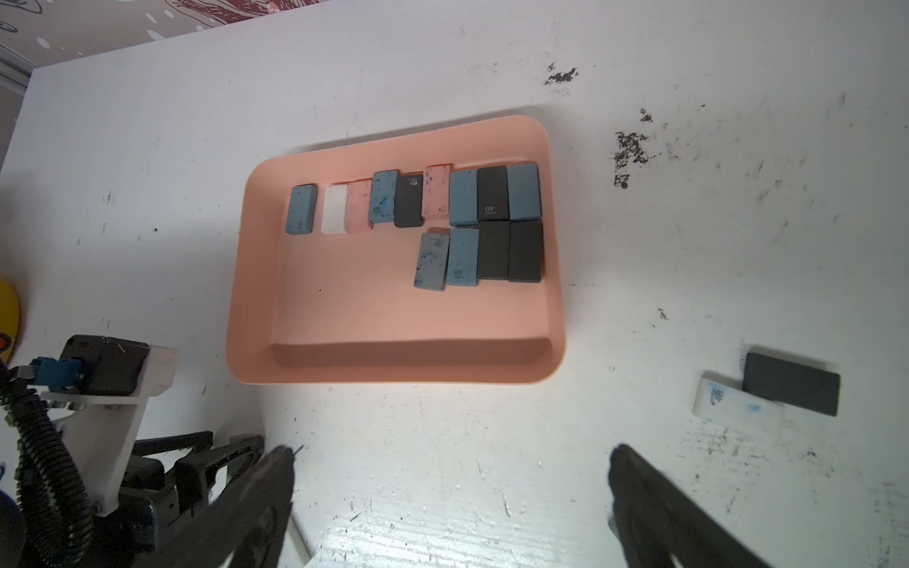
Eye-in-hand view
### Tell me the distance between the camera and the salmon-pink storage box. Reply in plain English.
Measured from the camera, the salmon-pink storage box is 292 millimeters away.

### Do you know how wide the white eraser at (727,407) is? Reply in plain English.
Side to side, the width of the white eraser at (727,407) is about 23 millimeters.

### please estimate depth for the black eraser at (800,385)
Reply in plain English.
From the lens, the black eraser at (800,385) is about 201 millimeters away.

